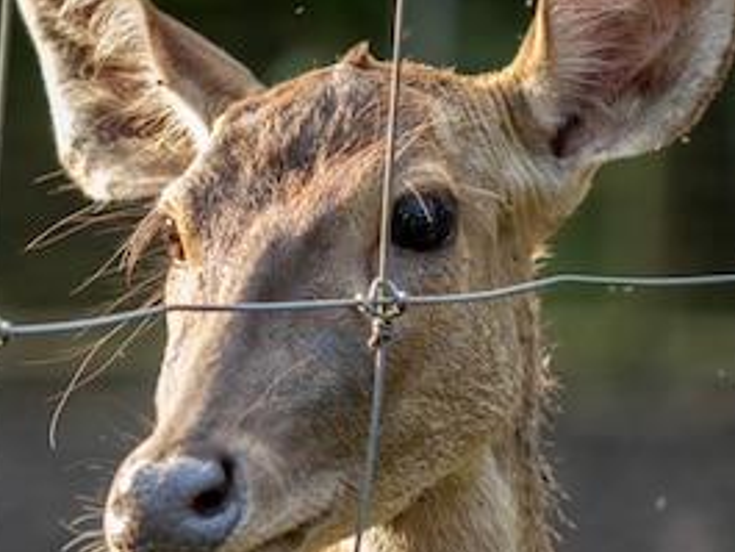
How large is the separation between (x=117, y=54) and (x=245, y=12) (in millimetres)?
14551

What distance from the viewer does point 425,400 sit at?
3724 millimetres

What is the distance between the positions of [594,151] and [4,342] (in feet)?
4.23

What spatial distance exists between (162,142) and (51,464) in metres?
6.23

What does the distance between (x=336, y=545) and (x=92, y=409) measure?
26.5ft

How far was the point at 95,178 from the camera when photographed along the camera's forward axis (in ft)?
14.3

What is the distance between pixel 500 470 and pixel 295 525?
24.4 inches

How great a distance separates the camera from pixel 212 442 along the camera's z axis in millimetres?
3357

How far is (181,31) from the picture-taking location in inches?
167

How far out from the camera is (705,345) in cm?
1381

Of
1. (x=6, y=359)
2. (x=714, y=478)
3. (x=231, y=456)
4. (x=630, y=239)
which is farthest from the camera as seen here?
(x=630, y=239)

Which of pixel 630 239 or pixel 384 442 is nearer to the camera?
pixel 384 442

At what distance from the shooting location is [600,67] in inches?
161

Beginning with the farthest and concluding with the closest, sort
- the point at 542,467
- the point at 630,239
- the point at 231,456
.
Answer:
the point at 630,239, the point at 542,467, the point at 231,456

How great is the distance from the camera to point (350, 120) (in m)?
3.86

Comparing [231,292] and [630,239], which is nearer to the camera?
[231,292]

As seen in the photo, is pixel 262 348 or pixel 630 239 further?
pixel 630 239

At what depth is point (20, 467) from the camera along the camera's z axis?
33.9 feet

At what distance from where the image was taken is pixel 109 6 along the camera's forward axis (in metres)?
4.18

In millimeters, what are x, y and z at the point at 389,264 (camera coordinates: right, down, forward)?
(32, -16, 3751)

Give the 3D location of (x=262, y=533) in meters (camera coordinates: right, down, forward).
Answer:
(-0.14, 0.34, 3.34)

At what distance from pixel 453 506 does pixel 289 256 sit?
19.5 inches

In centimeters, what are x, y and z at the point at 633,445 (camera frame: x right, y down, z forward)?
(115, 73, 1112)
